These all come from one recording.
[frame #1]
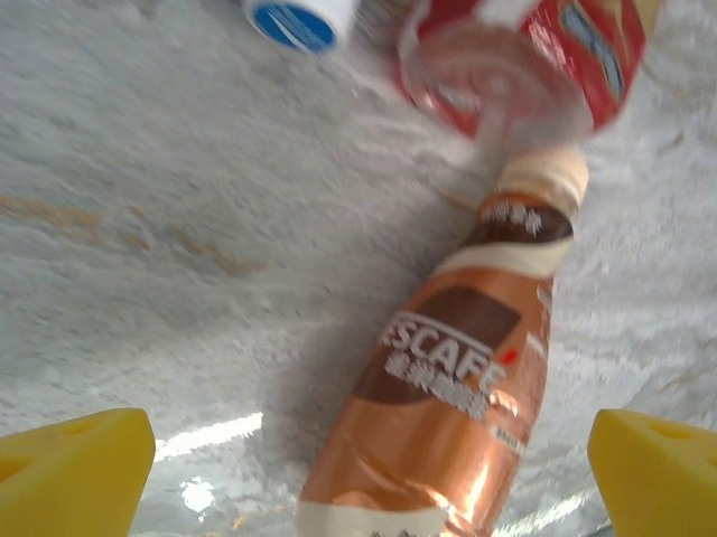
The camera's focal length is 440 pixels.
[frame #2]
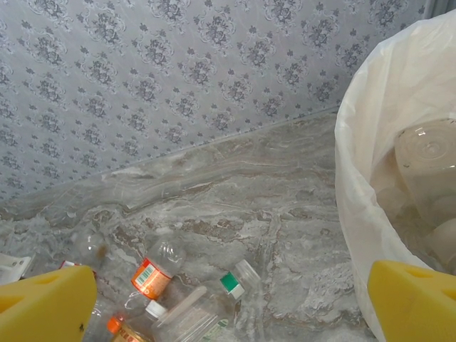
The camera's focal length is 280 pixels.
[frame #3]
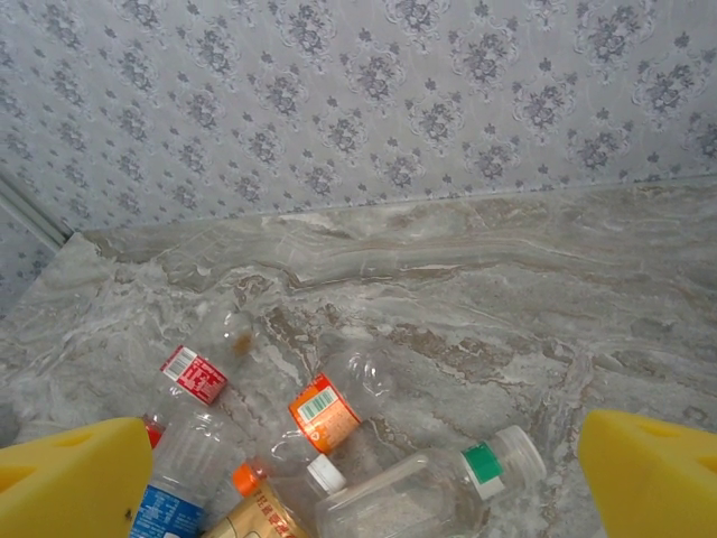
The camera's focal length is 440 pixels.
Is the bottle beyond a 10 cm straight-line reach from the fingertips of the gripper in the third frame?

Yes.

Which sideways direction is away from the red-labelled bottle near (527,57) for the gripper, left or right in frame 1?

Left.

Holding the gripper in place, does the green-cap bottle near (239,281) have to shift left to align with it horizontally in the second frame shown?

Yes.

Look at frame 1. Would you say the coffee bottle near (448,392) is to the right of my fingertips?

Yes.

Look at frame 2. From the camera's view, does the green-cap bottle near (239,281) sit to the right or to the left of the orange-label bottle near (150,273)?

Right.

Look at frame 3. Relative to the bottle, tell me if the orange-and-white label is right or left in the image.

Left.

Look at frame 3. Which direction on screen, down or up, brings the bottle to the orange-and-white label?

Up.

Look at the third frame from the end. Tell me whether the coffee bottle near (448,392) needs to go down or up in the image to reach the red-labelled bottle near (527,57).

Up.

